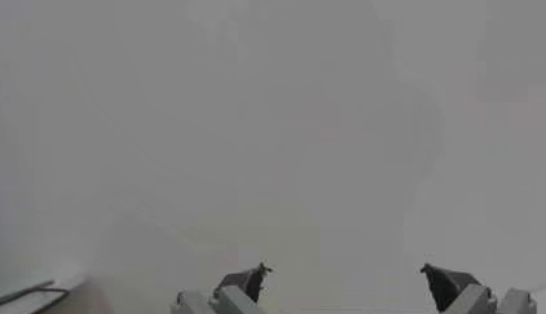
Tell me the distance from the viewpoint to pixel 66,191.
Around 65.4 centimeters.
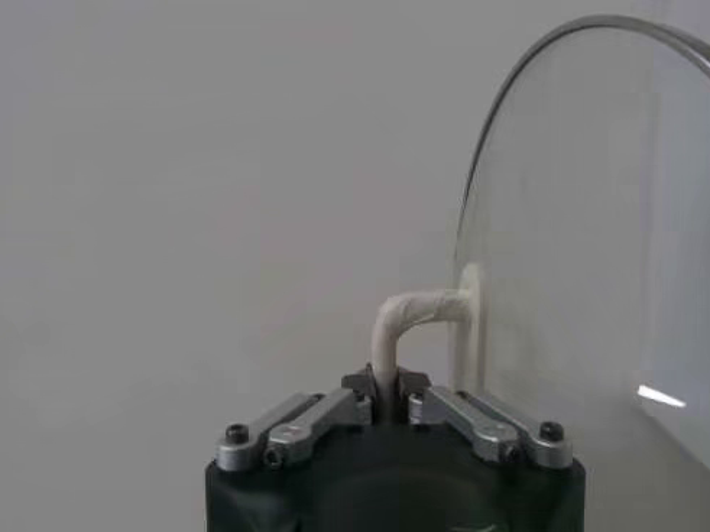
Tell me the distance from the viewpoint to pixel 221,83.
Around 53.7 centimeters.
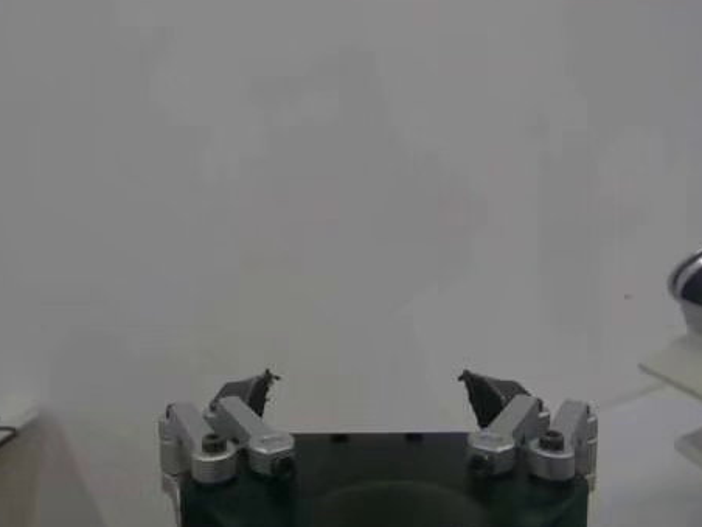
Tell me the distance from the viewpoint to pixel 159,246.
Around 60.8 centimeters.
